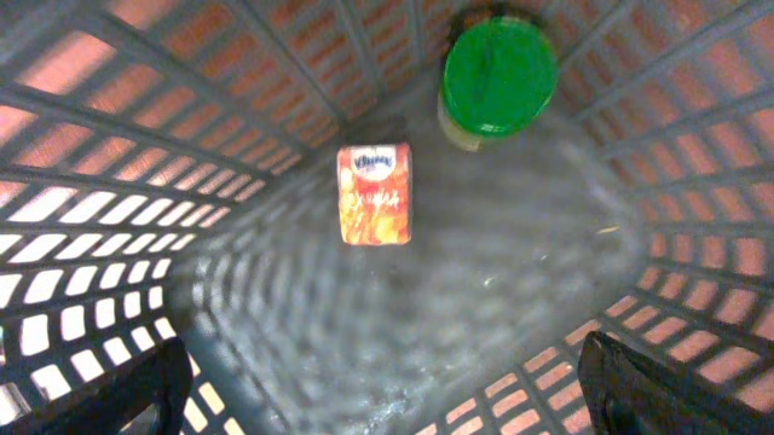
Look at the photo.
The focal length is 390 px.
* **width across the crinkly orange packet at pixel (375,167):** 5.5 centimetres
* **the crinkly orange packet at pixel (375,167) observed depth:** 29.6 centimetres
